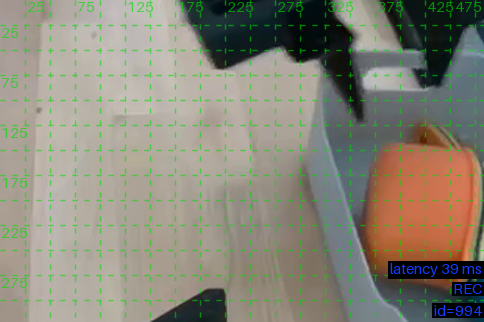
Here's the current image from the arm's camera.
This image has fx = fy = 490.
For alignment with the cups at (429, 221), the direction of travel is right.
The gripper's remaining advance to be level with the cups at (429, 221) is fourteen centimetres.
